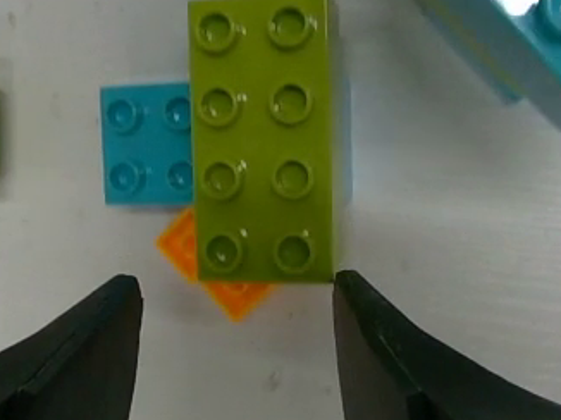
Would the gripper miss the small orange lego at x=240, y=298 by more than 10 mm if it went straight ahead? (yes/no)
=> yes
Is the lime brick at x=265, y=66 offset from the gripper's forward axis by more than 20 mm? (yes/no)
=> yes
